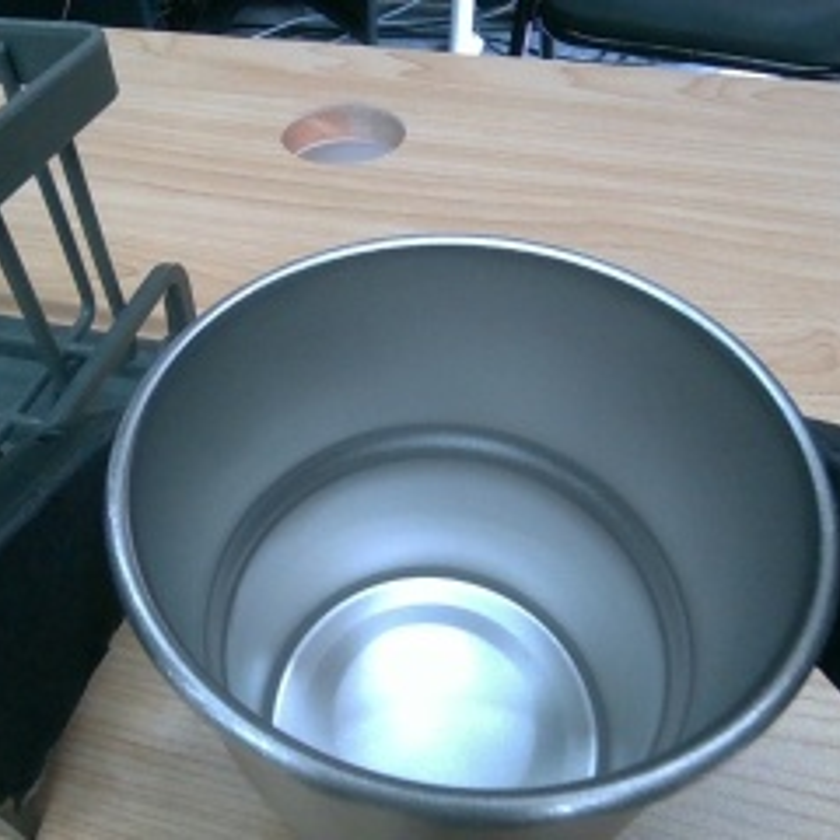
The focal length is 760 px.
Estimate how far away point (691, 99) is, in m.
0.32
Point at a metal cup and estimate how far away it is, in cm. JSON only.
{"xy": [474, 519], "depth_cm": 12.3}
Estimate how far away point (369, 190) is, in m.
0.28
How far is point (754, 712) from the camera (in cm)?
6.1
